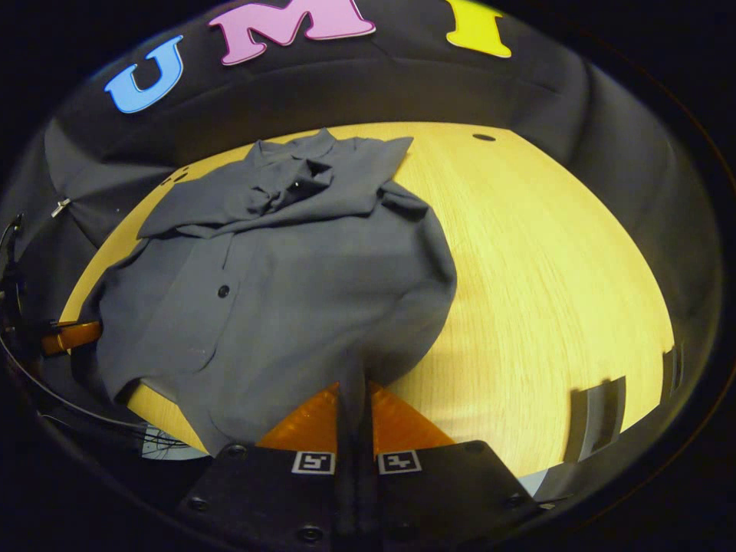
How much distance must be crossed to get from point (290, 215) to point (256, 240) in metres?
0.051

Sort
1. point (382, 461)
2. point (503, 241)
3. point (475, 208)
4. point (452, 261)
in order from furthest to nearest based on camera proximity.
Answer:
point (475, 208) → point (503, 241) → point (452, 261) → point (382, 461)

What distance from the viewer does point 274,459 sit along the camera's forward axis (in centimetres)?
5.6

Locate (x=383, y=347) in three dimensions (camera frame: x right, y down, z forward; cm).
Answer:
(1.1, 5.4, 15.9)

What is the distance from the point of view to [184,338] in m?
0.179

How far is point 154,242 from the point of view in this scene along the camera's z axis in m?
0.303

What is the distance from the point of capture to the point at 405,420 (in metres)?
0.095

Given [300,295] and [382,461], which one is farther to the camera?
[300,295]

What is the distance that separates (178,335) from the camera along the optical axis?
0.182 metres

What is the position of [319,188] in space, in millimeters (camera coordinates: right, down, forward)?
(-56, -119, 272)

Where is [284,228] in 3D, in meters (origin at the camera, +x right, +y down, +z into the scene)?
(-0.095, -0.062, 0.268)

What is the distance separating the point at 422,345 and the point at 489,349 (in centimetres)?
5.1

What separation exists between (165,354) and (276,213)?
0.713 feet

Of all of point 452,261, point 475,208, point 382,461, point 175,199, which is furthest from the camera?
point 175,199

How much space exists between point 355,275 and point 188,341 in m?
0.173

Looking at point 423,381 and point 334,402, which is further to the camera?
point 423,381

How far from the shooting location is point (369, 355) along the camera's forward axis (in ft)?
0.508

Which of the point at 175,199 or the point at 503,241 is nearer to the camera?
the point at 503,241

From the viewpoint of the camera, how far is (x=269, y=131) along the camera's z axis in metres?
0.551

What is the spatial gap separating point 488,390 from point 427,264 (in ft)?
0.404

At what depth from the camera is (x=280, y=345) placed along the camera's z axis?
0.172m

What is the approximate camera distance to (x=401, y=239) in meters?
0.229

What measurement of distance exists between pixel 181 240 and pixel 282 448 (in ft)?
1.183
